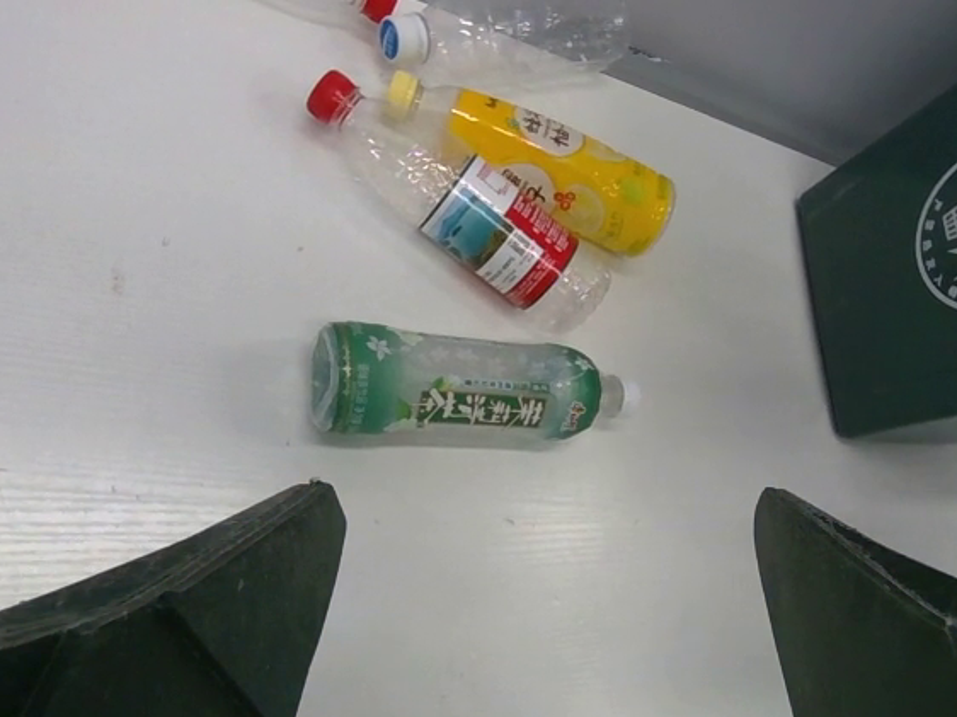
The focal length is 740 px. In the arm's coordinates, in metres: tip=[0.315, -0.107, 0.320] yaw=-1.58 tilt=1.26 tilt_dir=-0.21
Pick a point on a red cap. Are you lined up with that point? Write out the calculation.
Red cap: pixel (331, 101)
Going straight down, the gripper lands at: (259, 594)
Error right in the picture ~ -0.004 m
Error up in the picture ~ 0.296 m
Picture right, in the arm's axes = (cos(yaw), sin(yaw)) = (cos(-1.58), sin(-1.58)) = (-0.009, -1.000)
Picture up, in the arm's axes = (-sin(yaw), cos(yaw)) = (1.000, -0.009)
Move = error right * picture right + error up * picture up = -0.004 * (-0.009, -1.000) + 0.296 * (1.000, -0.009) = (0.296, 0.001) m
Goal = tip + move = (0.315, -0.107) + (0.296, 0.001) = (0.611, -0.106) m
Length of the move = sqrt(0.296**2 + 0.001**2) = 0.296 m
Lined up (within 0.02 m)? 0.296 >= 0.02, so no
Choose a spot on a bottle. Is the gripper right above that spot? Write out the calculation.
Bottle: pixel (450, 196)
Going straight down, the gripper lands at: (259, 594)
Error right in the picture ~ 0.073 m
Error up in the picture ~ 0.247 m
Picture right, in the arm's axes = (cos(yaw), sin(yaw)) = (cos(-1.58), sin(-1.58)) = (-0.009, -1.000)
Picture up, in the arm's axes = (-sin(yaw), cos(yaw)) = (1.000, -0.009)
Move = error right * picture right + error up * picture up = 0.073 * (-0.009, -1.000) + 0.247 * (1.000, -0.009) = (0.246, -0.075) m
Goal = tip + move = (0.315, -0.107) + (0.246, -0.075) = (0.561, -0.182) m
Length of the move = sqrt(0.246**2 + (-0.075)**2) = 0.257 m
Lined up (within 0.02 m)? 0.257 >= 0.02, so no
